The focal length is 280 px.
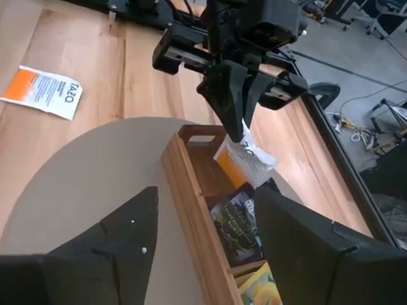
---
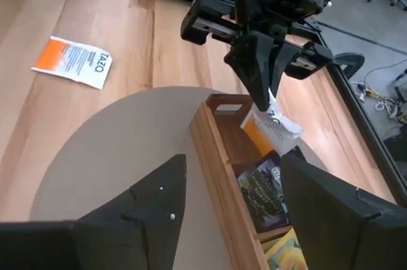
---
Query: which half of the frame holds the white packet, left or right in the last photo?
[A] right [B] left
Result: [B] left
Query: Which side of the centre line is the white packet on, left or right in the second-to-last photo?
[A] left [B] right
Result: [A] left
